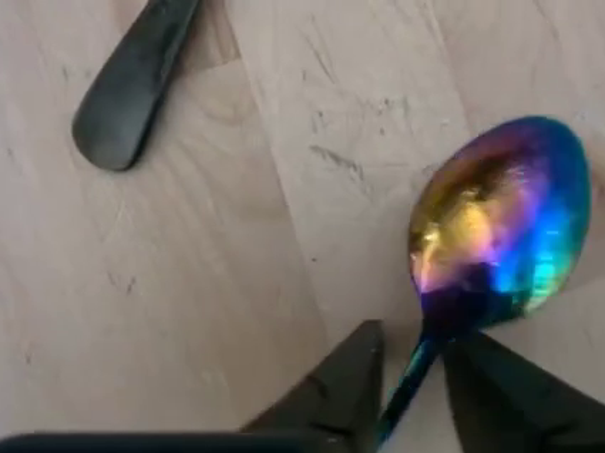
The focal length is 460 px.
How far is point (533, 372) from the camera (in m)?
0.08
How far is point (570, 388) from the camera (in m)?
0.07
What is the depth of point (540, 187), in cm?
8.6
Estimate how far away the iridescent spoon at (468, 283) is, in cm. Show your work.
Physical size ≈ 2.7 cm
Edge pixels: (410, 217), (503, 323)
Size in pixels = √((503 − 410)² + (323 − 217)²) = 141 px
Depth = focal length × physical size ÷ size in pixels = 460 × 2.7 ÷ 141 = 8.8 cm
